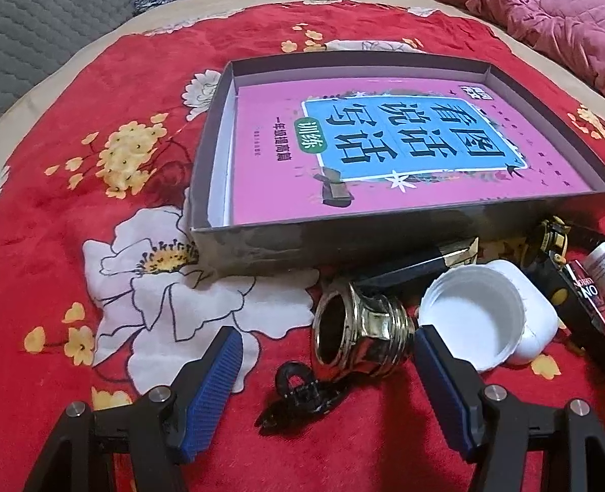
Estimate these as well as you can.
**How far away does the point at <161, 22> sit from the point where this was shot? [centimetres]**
~56.8 centimetres

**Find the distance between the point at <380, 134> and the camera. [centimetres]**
~21.7 centimetres

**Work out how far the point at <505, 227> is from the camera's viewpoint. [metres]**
~0.151 metres

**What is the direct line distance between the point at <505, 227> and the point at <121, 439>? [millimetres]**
~198 millimetres

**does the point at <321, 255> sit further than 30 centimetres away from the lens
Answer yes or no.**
no

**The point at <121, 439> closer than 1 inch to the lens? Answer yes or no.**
no

